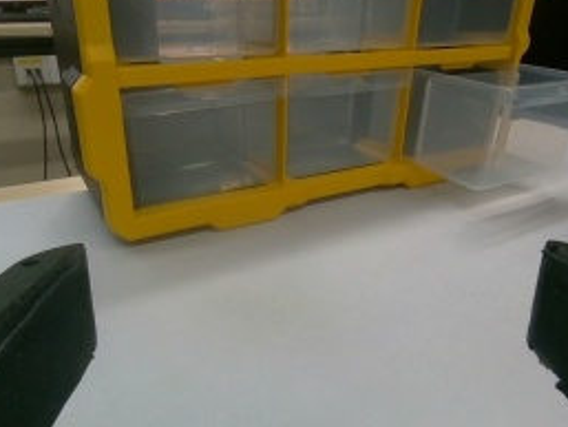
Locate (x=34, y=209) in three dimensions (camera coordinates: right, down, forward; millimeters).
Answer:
(-205, -4, 383)

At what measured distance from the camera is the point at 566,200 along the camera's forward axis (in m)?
0.435

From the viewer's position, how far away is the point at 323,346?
0.244m

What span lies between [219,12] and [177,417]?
0.242 m

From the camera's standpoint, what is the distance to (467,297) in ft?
0.952

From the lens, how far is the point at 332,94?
36.6cm

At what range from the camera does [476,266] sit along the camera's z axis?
1.061 feet

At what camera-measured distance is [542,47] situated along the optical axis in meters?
1.232

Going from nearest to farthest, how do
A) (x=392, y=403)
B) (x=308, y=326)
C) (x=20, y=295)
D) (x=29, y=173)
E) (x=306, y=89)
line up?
(x=20, y=295) → (x=392, y=403) → (x=308, y=326) → (x=306, y=89) → (x=29, y=173)

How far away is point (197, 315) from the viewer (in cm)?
26.3

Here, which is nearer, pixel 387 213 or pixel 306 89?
pixel 306 89

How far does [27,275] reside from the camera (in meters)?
0.079

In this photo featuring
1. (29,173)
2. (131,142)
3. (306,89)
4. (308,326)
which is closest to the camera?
(308,326)

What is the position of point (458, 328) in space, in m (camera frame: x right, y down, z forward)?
(0.094, 0.062, 0.262)

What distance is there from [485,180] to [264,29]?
0.203 meters

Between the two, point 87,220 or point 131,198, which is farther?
point 87,220

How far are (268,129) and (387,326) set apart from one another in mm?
174

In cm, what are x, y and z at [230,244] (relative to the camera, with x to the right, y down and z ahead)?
(-3.8, 2.2, 34.1)

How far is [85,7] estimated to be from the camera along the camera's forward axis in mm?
258

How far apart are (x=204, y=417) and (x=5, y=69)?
156.5cm

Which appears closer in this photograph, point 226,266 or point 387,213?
point 226,266

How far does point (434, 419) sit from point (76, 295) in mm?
172
